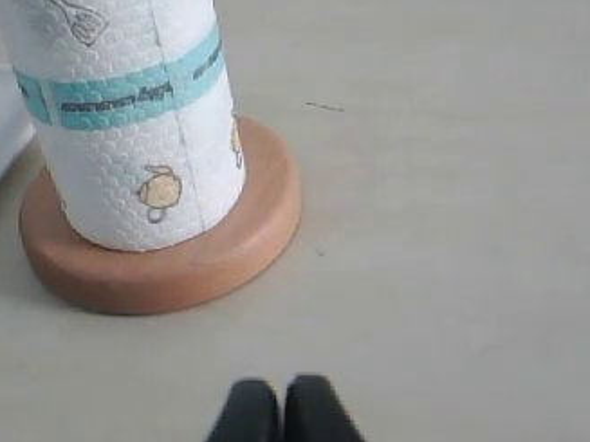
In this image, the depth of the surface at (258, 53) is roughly 53.7 centimetres.
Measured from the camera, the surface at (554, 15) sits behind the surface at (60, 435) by 20.7 centimetres.
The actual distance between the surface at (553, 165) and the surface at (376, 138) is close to 8.8 centimetres.
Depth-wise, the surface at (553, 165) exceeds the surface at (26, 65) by 10.3 centimetres.
